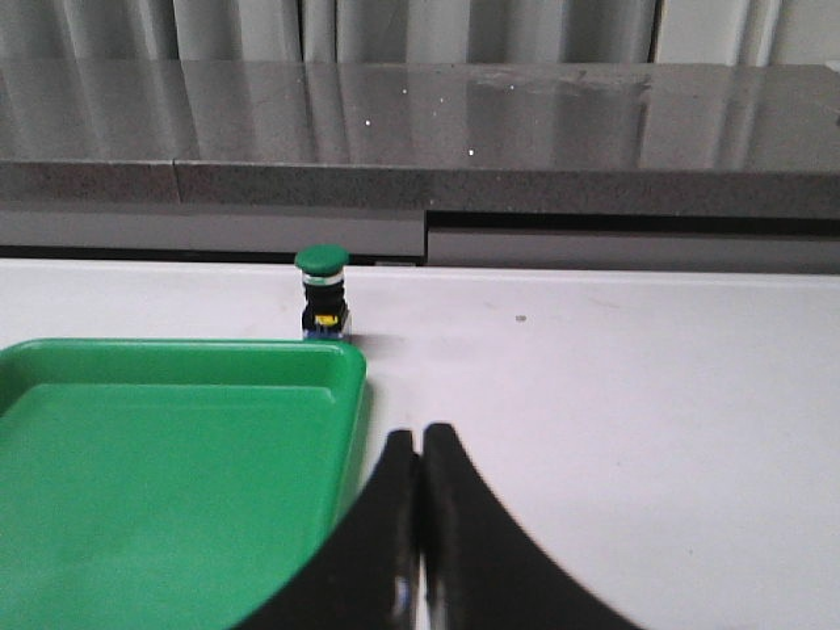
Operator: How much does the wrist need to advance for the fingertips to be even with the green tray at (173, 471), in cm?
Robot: Looks like 21.8 cm.
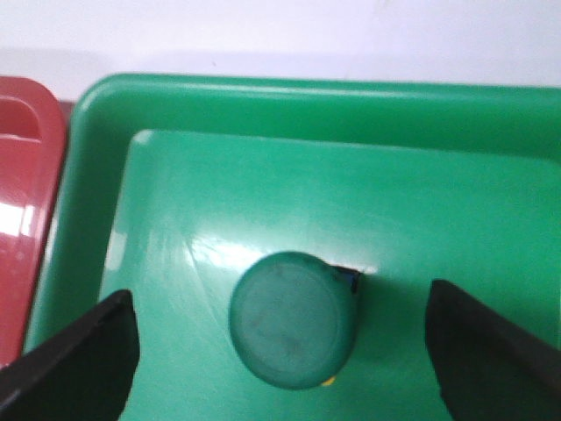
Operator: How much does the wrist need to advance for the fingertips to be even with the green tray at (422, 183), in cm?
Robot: Looks like 8.1 cm.
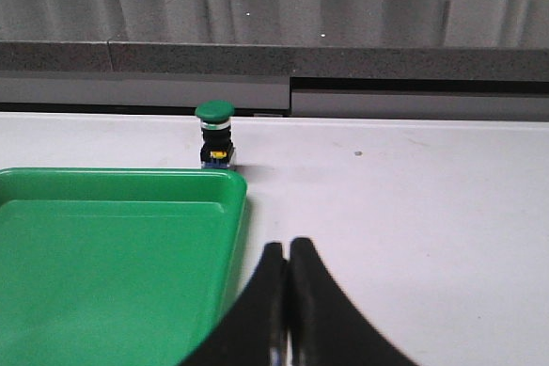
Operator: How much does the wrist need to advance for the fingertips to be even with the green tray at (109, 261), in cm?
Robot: Looks like 22.1 cm.
